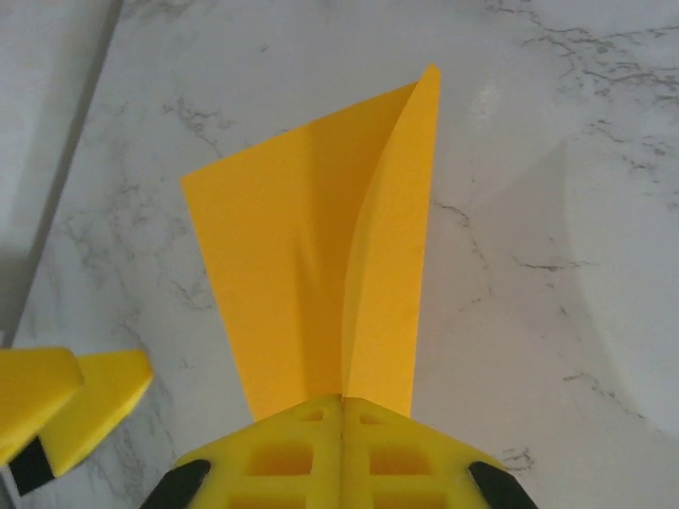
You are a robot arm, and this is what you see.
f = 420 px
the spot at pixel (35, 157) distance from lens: 46cm
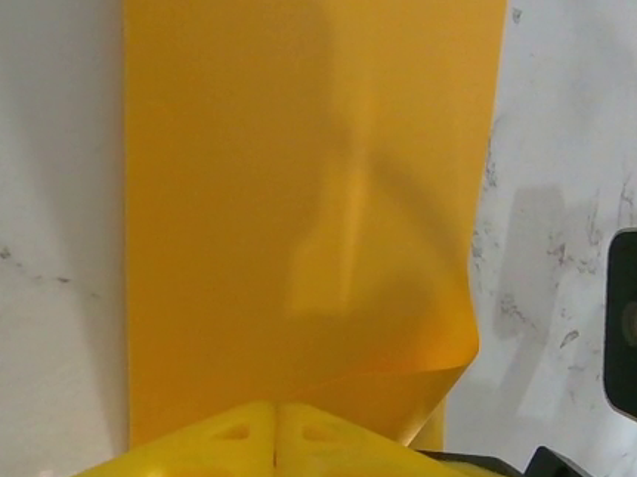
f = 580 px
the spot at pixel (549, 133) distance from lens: 17cm
